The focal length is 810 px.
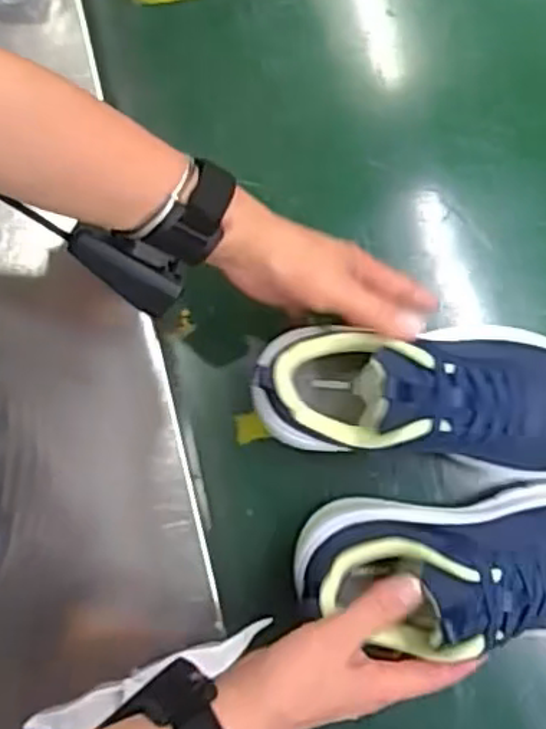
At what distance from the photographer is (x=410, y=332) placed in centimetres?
45.9

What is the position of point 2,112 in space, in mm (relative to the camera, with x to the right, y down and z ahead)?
(-125, -116, 365)

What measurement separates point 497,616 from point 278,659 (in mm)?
125

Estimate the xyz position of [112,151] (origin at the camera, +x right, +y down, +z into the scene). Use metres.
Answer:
(-0.080, -0.107, 0.397)

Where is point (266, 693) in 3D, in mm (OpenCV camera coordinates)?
(-3, 166, 431)

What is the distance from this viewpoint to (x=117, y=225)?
16.71 inches

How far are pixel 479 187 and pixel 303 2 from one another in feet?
0.668

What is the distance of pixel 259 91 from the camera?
61.6 cm

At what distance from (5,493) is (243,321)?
10.65 inches

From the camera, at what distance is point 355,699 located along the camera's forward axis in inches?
17.47

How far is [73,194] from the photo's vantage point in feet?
1.319

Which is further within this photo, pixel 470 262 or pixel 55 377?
pixel 55 377

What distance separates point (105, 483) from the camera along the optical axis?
2.568ft

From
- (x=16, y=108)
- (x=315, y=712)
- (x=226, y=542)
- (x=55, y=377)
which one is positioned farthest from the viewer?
(x=55, y=377)

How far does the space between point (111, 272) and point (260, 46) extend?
26.4 cm

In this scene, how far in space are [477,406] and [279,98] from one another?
0.978ft

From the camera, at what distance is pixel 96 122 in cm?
39.3

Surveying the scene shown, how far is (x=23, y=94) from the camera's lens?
369 millimetres

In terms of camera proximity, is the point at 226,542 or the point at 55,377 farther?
the point at 55,377

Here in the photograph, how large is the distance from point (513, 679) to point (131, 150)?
1.371 feet

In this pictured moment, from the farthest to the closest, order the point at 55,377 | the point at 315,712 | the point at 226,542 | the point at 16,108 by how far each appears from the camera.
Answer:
the point at 55,377, the point at 226,542, the point at 315,712, the point at 16,108

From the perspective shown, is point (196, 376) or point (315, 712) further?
point (196, 376)

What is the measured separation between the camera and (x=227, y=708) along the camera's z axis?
428 millimetres
